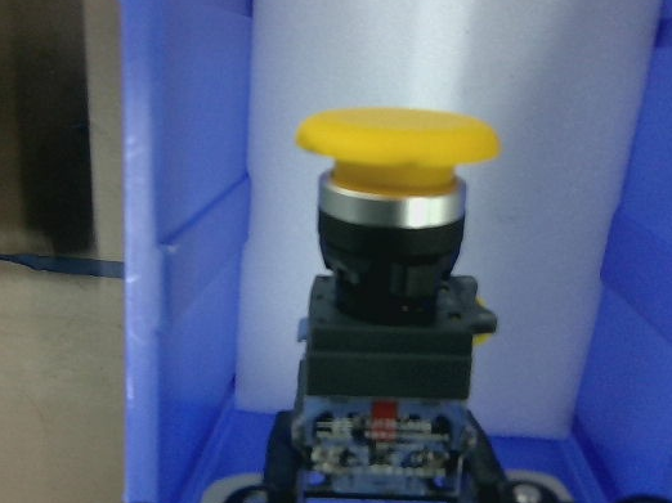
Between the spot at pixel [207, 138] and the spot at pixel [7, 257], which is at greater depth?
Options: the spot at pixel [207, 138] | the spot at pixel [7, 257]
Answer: the spot at pixel [7, 257]
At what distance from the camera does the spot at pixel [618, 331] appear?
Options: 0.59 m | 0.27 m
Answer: 0.27 m
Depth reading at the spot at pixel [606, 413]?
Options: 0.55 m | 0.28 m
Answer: 0.28 m
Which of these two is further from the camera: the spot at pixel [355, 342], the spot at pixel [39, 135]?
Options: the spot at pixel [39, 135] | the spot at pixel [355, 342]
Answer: the spot at pixel [39, 135]
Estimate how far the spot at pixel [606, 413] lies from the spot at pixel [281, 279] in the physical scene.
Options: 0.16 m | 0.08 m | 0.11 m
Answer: 0.16 m
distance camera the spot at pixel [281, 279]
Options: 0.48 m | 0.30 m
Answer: 0.30 m
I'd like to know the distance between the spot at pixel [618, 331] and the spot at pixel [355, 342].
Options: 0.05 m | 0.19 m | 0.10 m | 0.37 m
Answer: 0.19 m
